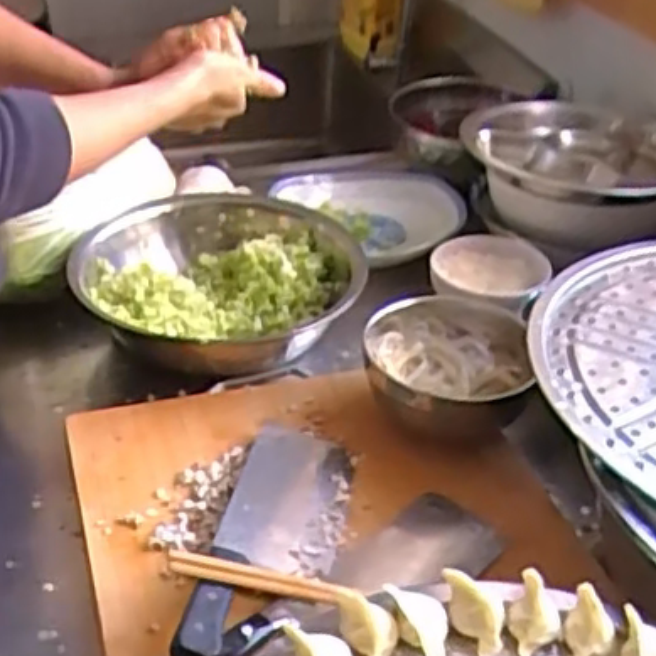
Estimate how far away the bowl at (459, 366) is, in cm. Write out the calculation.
Endpoints: (364, 366), (532, 367)
True span ≈ 14.1 cm
Apparent span = √((532 - 364)² + (367 - 366)²) = 168 px
Focal length ≈ 980 px
Distance from the camera = focal length × true span / apparent span = 980 × 14.1 / 168 = 82.2 cm
